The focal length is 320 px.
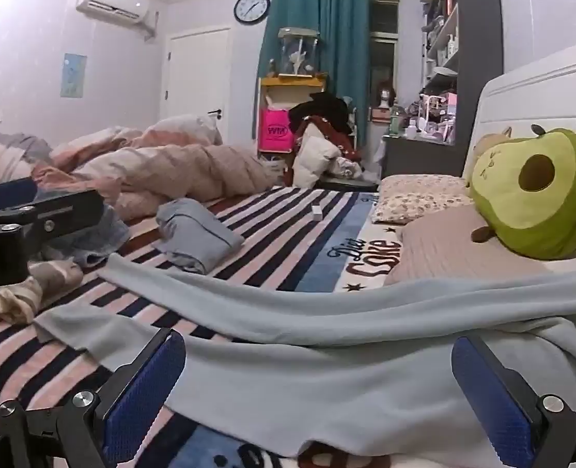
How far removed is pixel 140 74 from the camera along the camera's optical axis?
296.9cm

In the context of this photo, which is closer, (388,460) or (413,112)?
(388,460)

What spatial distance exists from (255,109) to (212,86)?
617 millimetres

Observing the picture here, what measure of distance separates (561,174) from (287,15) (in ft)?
10.418

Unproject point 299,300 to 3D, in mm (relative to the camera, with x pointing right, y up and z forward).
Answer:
(15, -94, 443)

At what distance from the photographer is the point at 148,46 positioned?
2.938m

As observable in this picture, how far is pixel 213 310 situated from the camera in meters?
0.458

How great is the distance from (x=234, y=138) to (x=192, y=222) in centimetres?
281.4

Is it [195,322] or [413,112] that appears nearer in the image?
[195,322]

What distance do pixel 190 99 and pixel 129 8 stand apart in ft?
4.394

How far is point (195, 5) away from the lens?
2.940 metres

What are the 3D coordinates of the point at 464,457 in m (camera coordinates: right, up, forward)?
(0.150, -0.197, 0.194)

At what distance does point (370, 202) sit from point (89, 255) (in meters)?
1.010

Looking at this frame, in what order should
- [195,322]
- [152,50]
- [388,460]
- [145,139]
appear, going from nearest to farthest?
[388,460] → [195,322] → [145,139] → [152,50]

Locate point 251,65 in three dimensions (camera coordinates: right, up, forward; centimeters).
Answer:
(-41.3, 178.0, 303.0)

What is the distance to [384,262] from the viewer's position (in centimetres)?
66.9

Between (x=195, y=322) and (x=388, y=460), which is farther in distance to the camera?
(x=195, y=322)

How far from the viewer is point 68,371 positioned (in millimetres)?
300

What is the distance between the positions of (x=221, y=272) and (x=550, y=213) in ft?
2.082

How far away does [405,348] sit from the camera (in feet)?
0.941

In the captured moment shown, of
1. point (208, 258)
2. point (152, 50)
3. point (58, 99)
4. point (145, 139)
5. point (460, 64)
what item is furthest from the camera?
point (152, 50)

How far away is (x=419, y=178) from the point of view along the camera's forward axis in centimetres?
133.2

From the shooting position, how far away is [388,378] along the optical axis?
0.897ft
